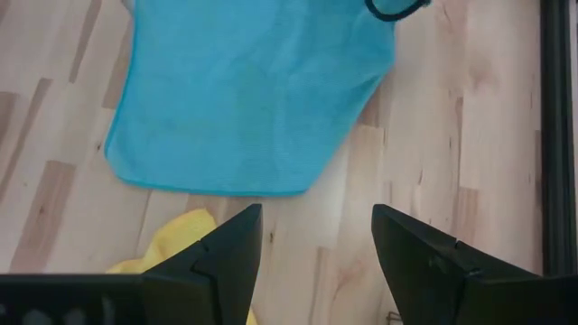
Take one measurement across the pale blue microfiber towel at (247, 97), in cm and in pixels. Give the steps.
Physical span ~ 30.2 cm
Edges: (122, 97), (368, 97)
Span in the image = 368 - 122 = 246 px
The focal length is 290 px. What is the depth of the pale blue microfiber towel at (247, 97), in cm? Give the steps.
Depth = focal length * physical span / span in the image = 290 * 30.2 / 246 = 35.6 cm
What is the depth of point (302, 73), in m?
0.365
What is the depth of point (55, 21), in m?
0.383
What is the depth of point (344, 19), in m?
0.378
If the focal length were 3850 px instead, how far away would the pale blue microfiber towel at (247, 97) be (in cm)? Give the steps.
Depth = focal length * physical span / span in the image = 3850 * 30.2 / 246 = 472.6 cm
